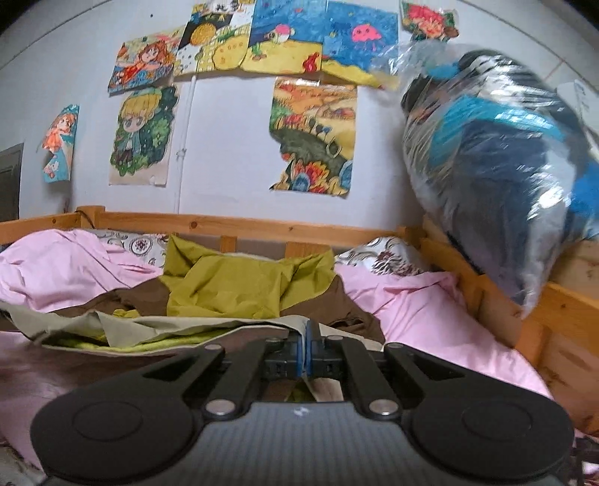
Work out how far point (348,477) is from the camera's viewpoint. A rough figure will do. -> 4 centimetres
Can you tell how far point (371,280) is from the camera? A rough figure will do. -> 54 centimetres
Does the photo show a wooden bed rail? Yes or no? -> yes
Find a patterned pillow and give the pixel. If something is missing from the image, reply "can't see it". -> (386,258)
